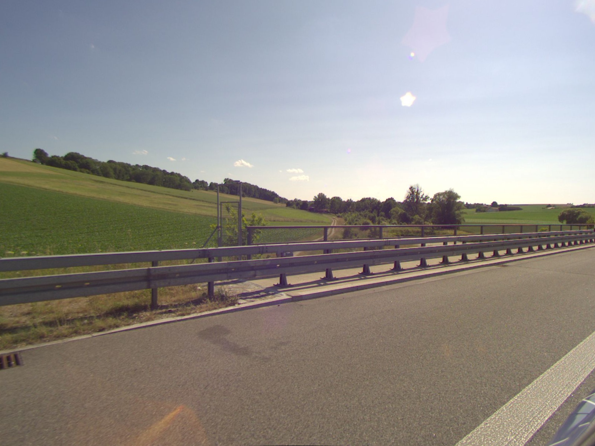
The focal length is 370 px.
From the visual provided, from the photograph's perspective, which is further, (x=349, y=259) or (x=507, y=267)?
(x=507, y=267)

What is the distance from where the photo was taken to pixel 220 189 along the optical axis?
365 inches

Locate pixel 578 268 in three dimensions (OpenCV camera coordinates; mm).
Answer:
(8675, 1367, 11410)

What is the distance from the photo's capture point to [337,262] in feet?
26.7

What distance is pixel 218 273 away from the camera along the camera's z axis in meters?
6.33

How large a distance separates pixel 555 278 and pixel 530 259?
5.12 metres

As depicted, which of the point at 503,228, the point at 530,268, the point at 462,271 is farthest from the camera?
the point at 503,228

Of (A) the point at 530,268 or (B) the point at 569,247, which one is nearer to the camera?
(A) the point at 530,268

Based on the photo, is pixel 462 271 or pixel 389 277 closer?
pixel 389 277

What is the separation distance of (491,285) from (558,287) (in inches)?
54.7

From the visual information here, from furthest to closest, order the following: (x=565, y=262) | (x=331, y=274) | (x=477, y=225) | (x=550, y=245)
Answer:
(x=550, y=245), (x=477, y=225), (x=565, y=262), (x=331, y=274)

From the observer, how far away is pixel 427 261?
11.8m

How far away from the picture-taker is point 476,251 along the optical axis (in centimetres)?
1245

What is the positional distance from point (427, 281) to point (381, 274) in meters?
1.10

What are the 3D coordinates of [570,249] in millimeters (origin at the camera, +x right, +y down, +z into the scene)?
(13323, 1264, 18022)

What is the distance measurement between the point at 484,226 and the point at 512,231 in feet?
10.4

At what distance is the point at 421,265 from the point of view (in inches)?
431

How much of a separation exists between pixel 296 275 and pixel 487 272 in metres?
5.71

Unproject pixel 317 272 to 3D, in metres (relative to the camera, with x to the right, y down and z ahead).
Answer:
(0.49, 1.18, 9.12)

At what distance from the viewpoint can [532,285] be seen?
840 centimetres

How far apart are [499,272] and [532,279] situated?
3.59 ft

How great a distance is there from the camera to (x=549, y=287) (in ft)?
26.9

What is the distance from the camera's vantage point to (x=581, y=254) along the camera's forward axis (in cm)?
1648
